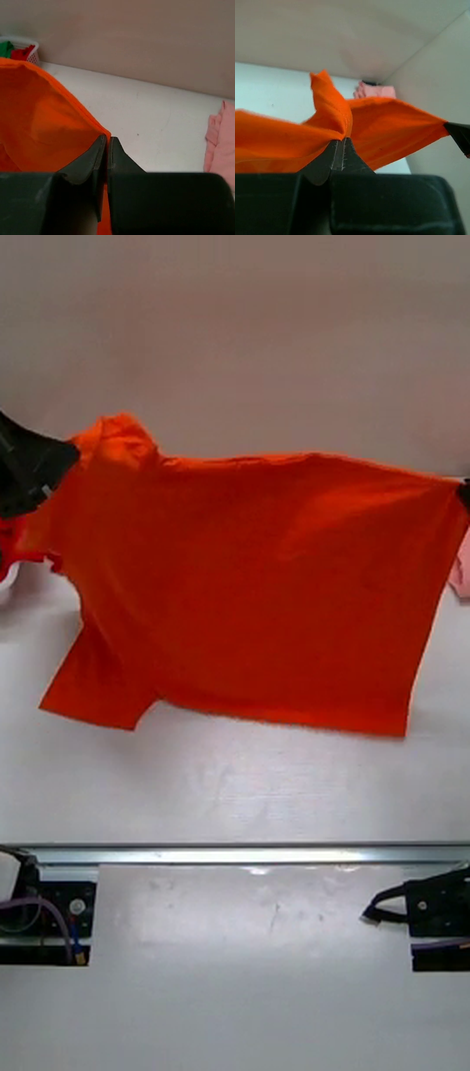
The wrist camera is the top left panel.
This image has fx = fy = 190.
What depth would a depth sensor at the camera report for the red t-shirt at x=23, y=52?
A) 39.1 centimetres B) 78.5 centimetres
B
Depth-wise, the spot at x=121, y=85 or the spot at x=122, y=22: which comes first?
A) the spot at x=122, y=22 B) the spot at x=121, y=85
A
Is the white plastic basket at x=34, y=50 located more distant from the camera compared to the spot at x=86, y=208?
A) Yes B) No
A
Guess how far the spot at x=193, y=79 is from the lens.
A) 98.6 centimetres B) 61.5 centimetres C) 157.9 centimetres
B
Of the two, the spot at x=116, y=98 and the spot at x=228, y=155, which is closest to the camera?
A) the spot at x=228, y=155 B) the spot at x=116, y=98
A
